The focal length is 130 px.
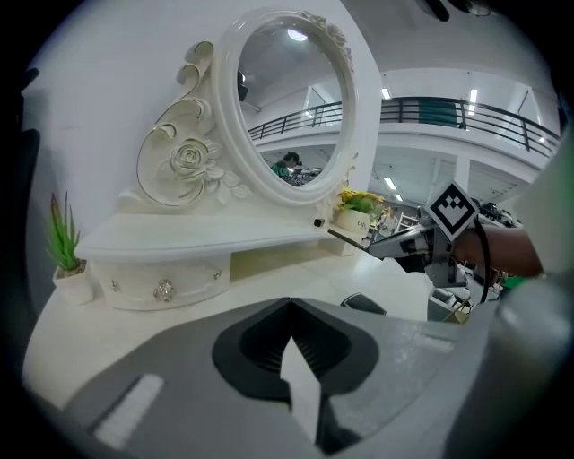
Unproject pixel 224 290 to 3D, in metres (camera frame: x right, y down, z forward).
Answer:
(-0.097, 0.093, 0.186)

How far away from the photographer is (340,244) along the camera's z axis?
0.45 meters

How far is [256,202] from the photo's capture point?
29.9 cm

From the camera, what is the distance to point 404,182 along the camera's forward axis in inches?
126.91

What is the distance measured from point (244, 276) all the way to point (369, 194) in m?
0.48

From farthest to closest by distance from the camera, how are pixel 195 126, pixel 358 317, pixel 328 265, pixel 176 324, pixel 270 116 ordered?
pixel 270 116 → pixel 328 265 → pixel 195 126 → pixel 176 324 → pixel 358 317

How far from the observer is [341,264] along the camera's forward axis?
390 mm

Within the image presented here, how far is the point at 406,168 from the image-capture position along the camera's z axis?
2656mm

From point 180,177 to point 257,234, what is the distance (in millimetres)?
158

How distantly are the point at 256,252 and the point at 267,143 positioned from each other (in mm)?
5439

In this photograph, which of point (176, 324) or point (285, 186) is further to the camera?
point (285, 186)

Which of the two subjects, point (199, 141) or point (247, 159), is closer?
point (199, 141)

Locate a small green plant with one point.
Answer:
(65, 246)

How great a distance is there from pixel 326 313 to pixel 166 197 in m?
0.27

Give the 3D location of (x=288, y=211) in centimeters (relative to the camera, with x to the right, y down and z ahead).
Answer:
(0.0, -5.4, 37.3)

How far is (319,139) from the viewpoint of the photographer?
3085mm

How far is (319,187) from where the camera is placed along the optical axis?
409 mm

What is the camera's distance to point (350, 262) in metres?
0.43
